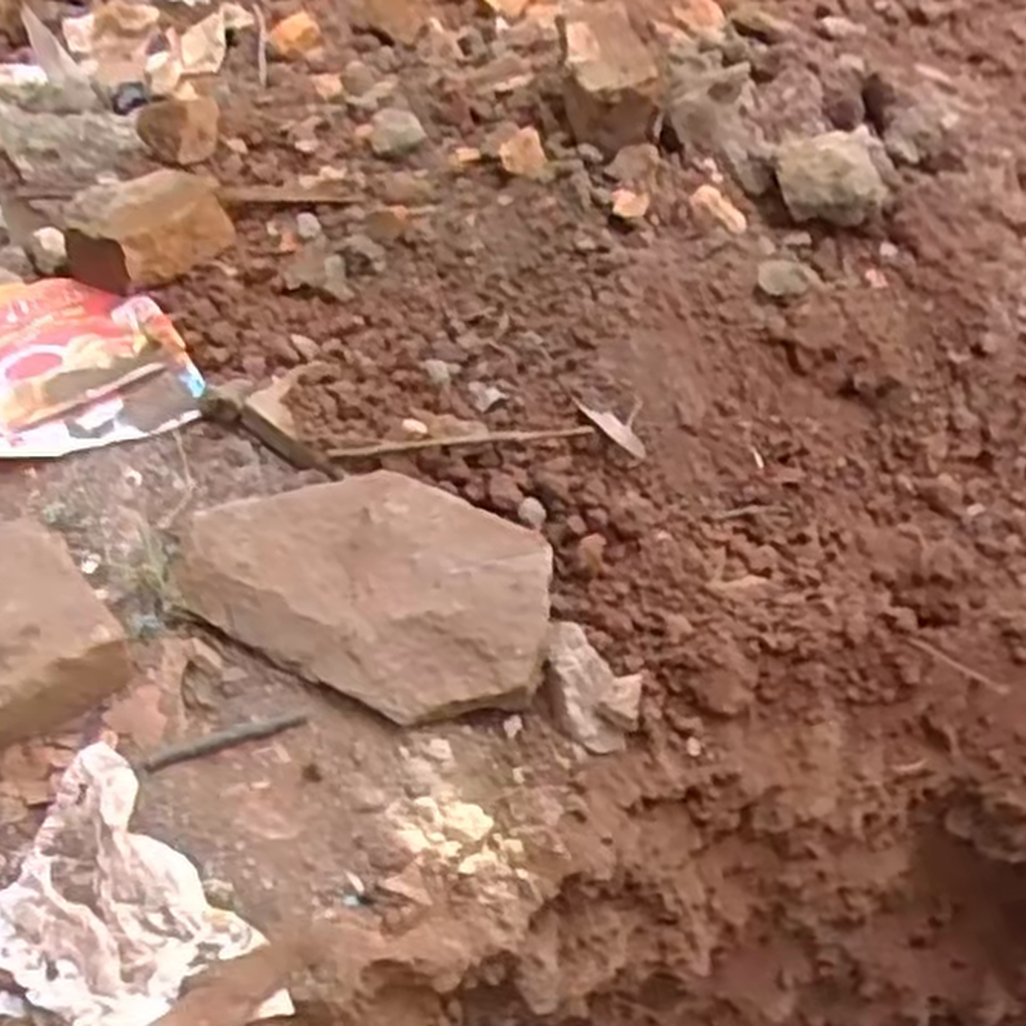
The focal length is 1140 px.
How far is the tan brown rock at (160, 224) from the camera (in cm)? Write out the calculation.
Endpoints: (66, 257), (230, 217)
Physical size ≈ 12.9 cm
Size in the image = √((230 - 66)² + (257 - 217)²) = 169 px
Depth = focal length × physical size / size in the image = 1140 × 12.9 / 169 = 87.0 cm
